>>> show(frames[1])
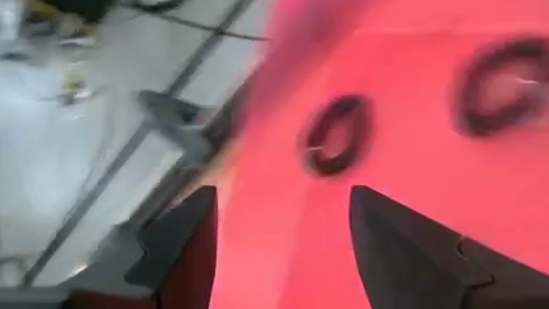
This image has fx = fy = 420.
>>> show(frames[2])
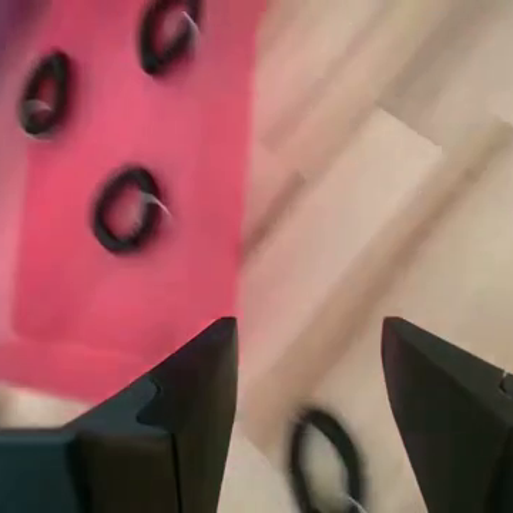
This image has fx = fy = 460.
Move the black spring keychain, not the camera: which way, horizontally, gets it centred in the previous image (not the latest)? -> left
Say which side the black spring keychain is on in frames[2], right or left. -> left
